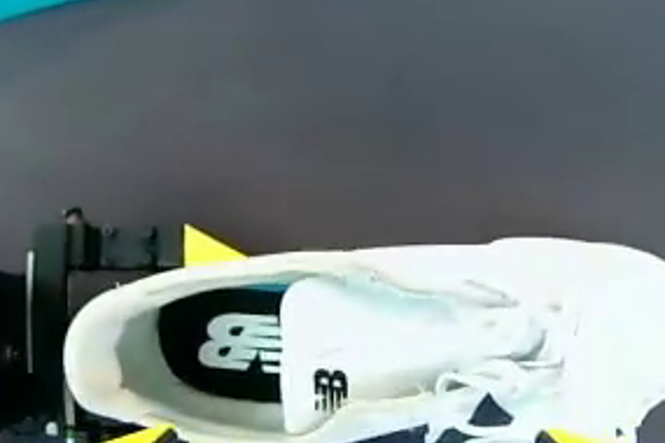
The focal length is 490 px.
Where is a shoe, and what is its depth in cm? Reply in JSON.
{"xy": [493, 346], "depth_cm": 17.6}
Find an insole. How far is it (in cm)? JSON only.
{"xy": [222, 334], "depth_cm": 22.5}
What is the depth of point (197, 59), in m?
0.29
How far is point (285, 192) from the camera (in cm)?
27.4
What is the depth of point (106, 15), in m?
0.30
